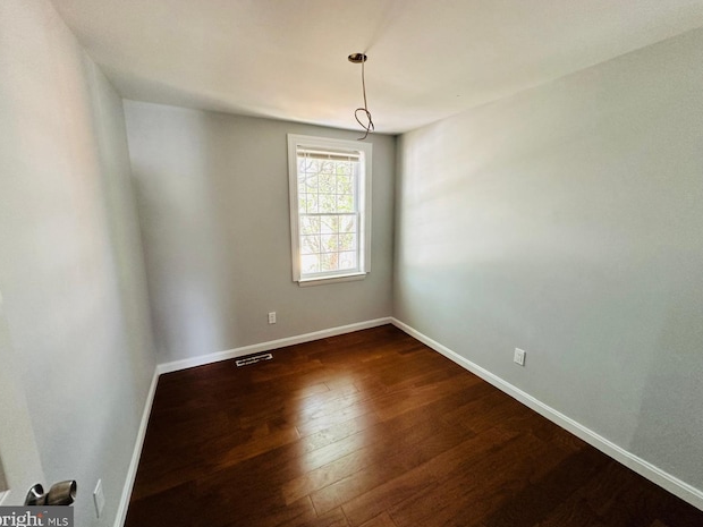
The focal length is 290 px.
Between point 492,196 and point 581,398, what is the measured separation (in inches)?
59.9

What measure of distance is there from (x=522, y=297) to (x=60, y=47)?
2936mm

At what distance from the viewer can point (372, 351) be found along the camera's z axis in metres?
2.98

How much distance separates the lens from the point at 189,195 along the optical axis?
95.9 inches

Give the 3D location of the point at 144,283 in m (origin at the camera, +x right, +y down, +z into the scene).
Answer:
(-1.67, 0.17, 2.29)

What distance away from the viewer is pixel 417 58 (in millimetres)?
1582

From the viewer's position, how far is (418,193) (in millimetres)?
3056

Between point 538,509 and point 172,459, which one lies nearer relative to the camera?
point 538,509

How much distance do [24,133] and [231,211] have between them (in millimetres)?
1757

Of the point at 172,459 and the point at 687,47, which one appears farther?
the point at 172,459

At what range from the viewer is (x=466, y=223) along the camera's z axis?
2.56 meters

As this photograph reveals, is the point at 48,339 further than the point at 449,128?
No

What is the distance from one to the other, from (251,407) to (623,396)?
2.40 m

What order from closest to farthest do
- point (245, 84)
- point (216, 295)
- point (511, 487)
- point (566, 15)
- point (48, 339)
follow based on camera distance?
point (48, 339), point (566, 15), point (511, 487), point (245, 84), point (216, 295)

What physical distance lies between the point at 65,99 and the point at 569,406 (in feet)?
10.6

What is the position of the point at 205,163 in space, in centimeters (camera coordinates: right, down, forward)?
(-126, -86, 245)

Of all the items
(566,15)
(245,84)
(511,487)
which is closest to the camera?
(566,15)

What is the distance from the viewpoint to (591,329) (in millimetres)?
1800

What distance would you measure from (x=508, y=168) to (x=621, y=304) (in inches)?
45.0

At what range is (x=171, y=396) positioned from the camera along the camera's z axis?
7.42ft

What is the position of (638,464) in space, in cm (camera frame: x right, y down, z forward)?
(161, 113, 162)

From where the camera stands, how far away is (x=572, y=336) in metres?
1.90

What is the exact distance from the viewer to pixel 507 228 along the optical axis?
87.6 inches
